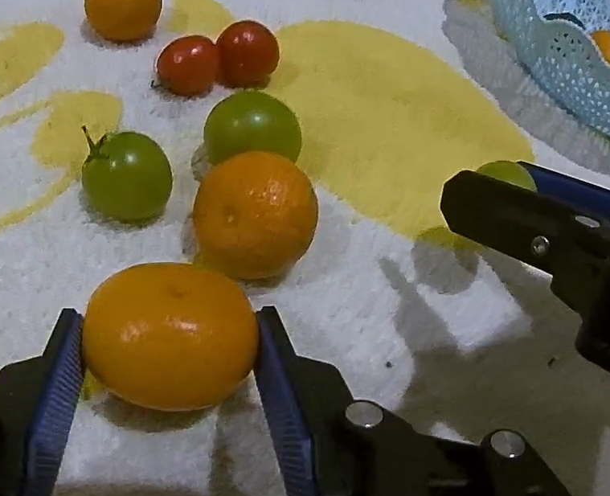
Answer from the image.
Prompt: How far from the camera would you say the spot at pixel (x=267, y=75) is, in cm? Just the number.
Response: 21.5

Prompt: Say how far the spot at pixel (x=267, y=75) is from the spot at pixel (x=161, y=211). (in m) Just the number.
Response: 0.088

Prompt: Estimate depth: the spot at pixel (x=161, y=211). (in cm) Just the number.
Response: 16.6

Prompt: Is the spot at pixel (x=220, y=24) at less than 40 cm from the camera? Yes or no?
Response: Yes.

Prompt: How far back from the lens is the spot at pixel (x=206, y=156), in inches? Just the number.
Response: 7.4

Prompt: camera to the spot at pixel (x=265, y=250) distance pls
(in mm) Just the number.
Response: 143

